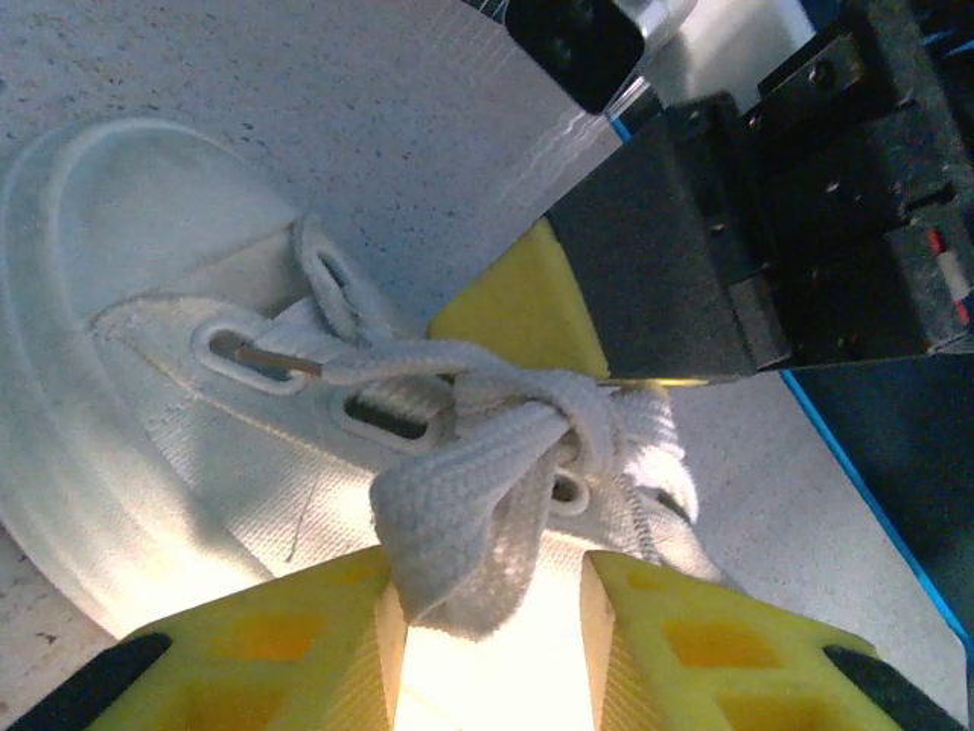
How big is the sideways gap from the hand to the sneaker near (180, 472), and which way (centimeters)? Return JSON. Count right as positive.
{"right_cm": -5.8}
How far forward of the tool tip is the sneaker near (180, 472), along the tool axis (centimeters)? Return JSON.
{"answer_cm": 2.0}
